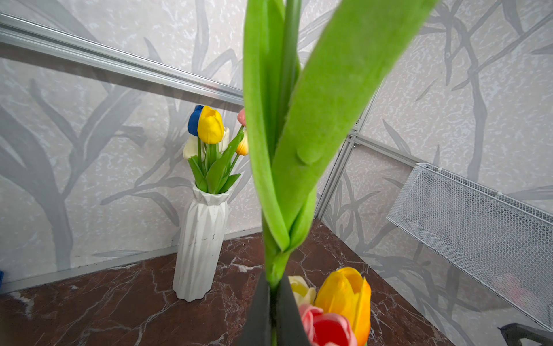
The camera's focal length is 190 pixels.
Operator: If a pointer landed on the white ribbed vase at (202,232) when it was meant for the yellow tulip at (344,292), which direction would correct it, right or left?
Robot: Right.
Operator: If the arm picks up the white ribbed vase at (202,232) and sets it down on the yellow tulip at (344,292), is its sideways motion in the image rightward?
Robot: Yes.
